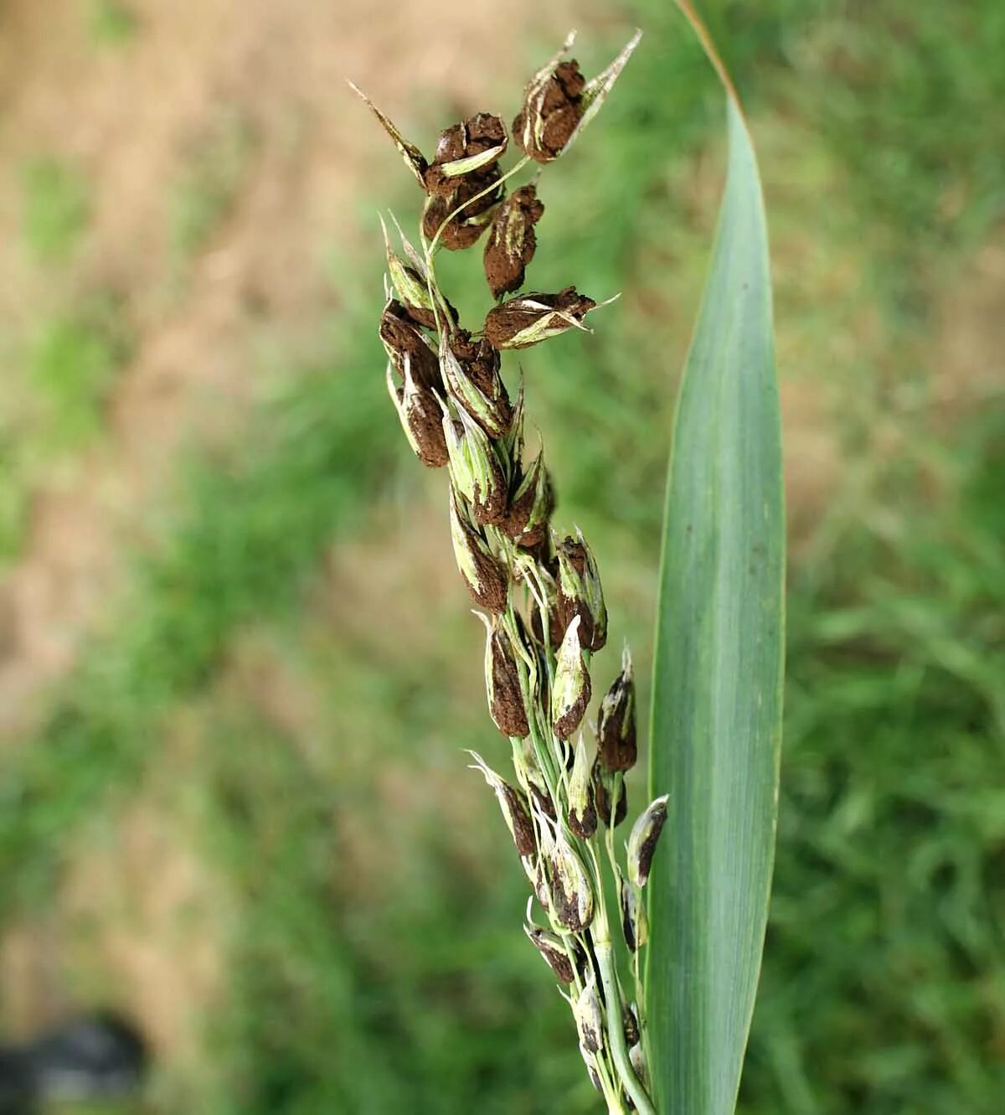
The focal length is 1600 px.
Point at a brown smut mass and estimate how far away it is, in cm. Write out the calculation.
Pixel: (512, 241)
Opposite edges: (496, 296), (532, 182)
Span in pixels = sqrt((532 - 496)**2 + (296 - 182)**2) = 120 px
Actual span ~ 1.2 cm
Distance from the camera = focal length * actual span / span in pixels = 1600 * 1.2 / 120 = 16.0 cm
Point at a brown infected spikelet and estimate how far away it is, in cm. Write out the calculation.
Pixel: (477, 562)
Opposite edges: (450, 489), (501, 613)
Span in pixels = sqrt((501 - 450)**2 + (613 - 489)**2) = 134 px
Actual span ~ 1.3 cm
Distance from the camera = focal length * actual span / span in pixels = 1600 * 1.3 / 134 = 15.5 cm
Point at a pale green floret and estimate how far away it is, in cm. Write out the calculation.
Pixel: (569, 673)
Opposite edges: (557, 723), (576, 616)
Span in pixels = sqrt((576 - 557)**2 + (723 - 616)**2) = 109 px
Actual span ~ 1.0 cm
Distance from the camera = focal length * actual span / span in pixels = 1600 * 1.0 / 109 = 14.7 cm
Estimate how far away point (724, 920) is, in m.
0.175
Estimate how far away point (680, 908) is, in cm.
17.9
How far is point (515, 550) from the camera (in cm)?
15.9
